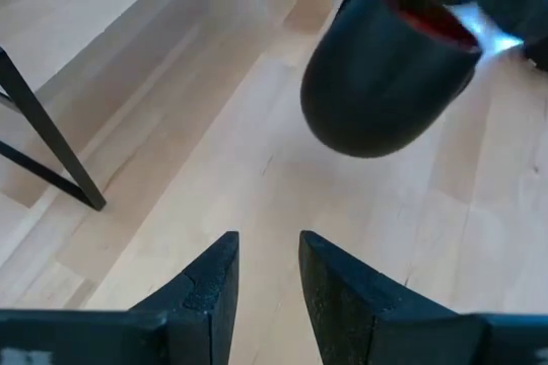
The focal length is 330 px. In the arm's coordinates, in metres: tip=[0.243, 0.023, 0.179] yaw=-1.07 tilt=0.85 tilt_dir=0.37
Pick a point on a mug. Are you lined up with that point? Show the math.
Mug: at (382, 86)
Spot straight below the gripper: (217, 314)
Gap right in the image ~ 0.083 m
Gap up in the image ~ 0.112 m
Image right, in the arm's axes = (cos(yaw), sin(yaw)) = (cos(-1.07), sin(-1.07)) = (0.480, -0.877)
Image up, in the arm's axes = (-sin(yaw), cos(yaw)) = (0.877, 0.480)
Move = gap right * image right + gap up * image up = 0.083 * (0.480, -0.877) + 0.112 * (0.877, 0.480) = (0.138, -0.019) m
New position = tip + move = (0.243, 0.023) + (0.138, -0.019) = (0.381, 0.004) m
Length of the move = sqrt(0.138**2 + (-0.019)**2) = 0.139 m
Lined up (within 0.02 m)? 0.139 >= 0.02, so no
